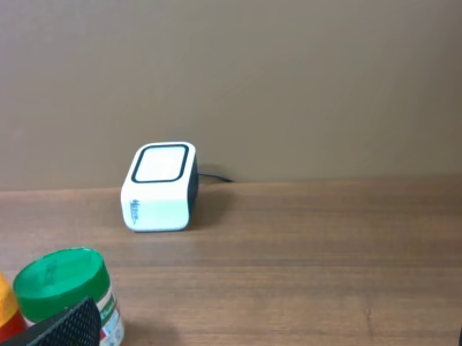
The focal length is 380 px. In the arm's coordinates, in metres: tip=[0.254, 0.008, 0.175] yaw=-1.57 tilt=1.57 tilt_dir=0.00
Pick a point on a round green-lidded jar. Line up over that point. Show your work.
Round green-lidded jar: at (66, 277)
Where the gripper would land: below the image
Gap right in the image ≈ -0.172 m
Gap up in the image ≈ 0.159 m
Image right, in the arm's axes = (cos(yaw), sin(yaw)) = (cos(-1.57), sin(-1.57)) = (0.001, -1.000)
Image up, in the arm's axes = (-sin(yaw), cos(yaw)) = (1.000, 0.001)
Move = gap right · image right + gap up · image up = -0.172 · (0.001, -1.000) + 0.159 · (1.000, 0.001) = (0.159, 0.172) m
Goal = tip + move = (0.254, 0.008) + (0.159, 0.172) = (0.413, 0.180) m
Length of the move = √(0.159² + 0.172²) = 0.234 m
Lined up before the move (within 0.02 m)? 0.234 ≥ 0.02, so no
